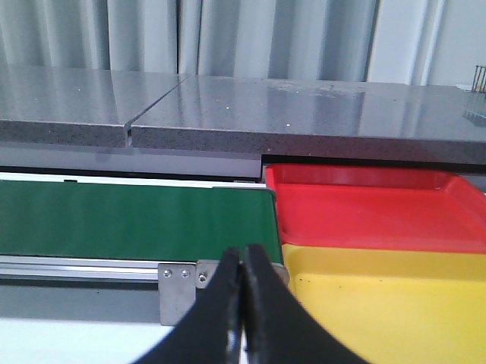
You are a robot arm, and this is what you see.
(1) Left of the end effector or right of it, where's the yellow tray at (380, 304)?
Solution: Right.
(2) Give the depth of the yellow tray at (380, 304) relative to the camera. Answer in inches.
Solution: 14.9 inches.
